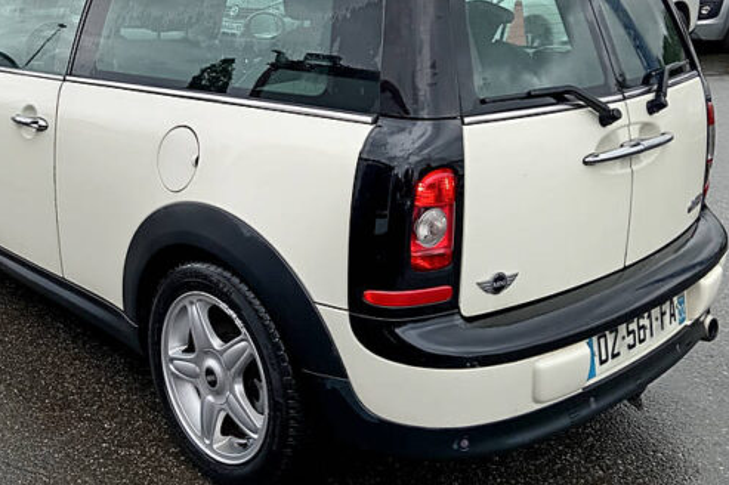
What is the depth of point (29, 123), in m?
2.692
